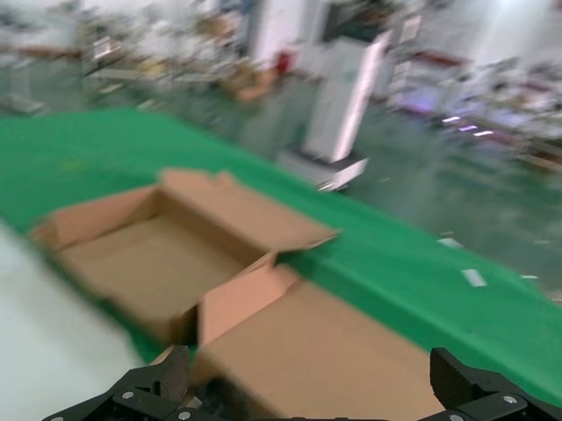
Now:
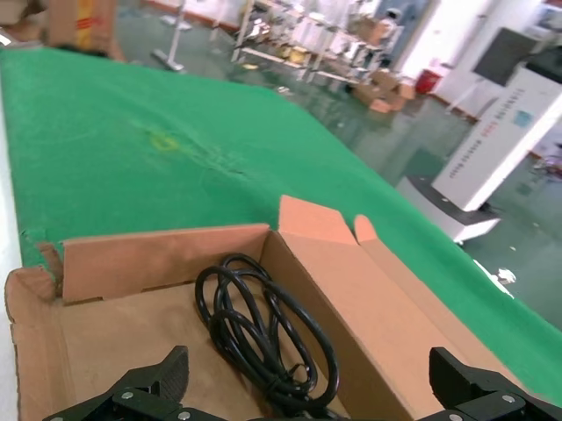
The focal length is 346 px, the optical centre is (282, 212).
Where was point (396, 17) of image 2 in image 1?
[232, 10]
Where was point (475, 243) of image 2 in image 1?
[358, 185]
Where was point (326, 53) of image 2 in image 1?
[184, 56]
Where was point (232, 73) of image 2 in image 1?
[94, 98]
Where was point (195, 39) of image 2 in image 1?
[39, 75]
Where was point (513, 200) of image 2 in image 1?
[378, 142]
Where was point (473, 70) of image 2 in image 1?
[320, 41]
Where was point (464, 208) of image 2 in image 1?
[331, 159]
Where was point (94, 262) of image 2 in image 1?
[69, 220]
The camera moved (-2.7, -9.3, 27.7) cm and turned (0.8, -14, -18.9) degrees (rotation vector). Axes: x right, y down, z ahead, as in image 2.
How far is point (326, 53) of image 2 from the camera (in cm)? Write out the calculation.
Same point in image 1: (184, 56)
Lens distortion: small
Without the rotation = (184, 56) rotated by (-0.8, 14, 18.9) degrees = (323, 56)
Parallax in x = 323 - 326 = -3 px, too small to triangulate
Depth ~ 478.8 cm
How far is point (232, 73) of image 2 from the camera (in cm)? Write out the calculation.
Same point in image 1: (94, 98)
Lens distortion: small
Without the rotation = (94, 98) rotated by (-0.8, 14, 18.9) degrees = (232, 75)
Parallax in y = 75 - 73 = 2 px, too small to triangulate
Depth ~ 354.6 cm
